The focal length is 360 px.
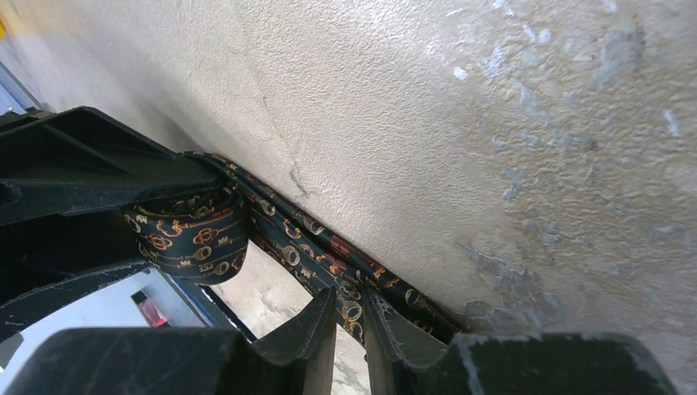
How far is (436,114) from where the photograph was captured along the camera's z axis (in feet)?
0.29

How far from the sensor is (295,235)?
0.526 ft

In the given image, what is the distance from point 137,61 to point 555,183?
0.684 feet

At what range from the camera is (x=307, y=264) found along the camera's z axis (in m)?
0.16

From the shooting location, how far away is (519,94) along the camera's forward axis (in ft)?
0.24

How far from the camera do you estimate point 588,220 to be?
7.6 centimetres

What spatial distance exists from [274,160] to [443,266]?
0.265ft

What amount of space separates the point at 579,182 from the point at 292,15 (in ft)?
0.28

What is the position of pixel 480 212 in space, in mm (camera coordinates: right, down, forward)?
(33, 3, 94)

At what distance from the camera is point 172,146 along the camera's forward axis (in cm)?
22.3

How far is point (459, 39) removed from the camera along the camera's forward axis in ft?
0.24

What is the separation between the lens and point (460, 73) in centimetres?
7.8

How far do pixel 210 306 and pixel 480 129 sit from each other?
387mm

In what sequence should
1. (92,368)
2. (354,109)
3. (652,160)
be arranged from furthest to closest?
(354,109) → (652,160) → (92,368)

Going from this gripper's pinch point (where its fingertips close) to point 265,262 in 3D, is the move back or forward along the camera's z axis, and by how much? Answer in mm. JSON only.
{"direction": "forward", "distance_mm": 76}

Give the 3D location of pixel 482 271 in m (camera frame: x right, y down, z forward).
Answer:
(0.038, 0.020, 0.104)

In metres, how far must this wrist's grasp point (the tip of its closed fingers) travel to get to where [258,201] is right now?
0.06

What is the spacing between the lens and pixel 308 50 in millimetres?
104

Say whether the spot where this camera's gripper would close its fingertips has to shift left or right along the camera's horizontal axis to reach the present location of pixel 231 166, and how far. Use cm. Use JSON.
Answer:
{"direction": "left", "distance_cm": 5.8}

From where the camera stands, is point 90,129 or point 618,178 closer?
point 618,178

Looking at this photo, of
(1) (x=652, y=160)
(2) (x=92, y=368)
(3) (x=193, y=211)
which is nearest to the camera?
(2) (x=92, y=368)

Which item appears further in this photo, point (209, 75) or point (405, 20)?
point (209, 75)

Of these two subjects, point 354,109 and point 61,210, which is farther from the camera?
point 61,210

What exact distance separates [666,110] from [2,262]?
23.3 cm

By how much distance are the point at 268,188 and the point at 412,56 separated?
10.2 centimetres

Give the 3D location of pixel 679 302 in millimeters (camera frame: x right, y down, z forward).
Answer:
(67, 20, 72)

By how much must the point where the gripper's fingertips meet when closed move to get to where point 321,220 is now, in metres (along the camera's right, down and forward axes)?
(-0.011, -0.029, 0.003)
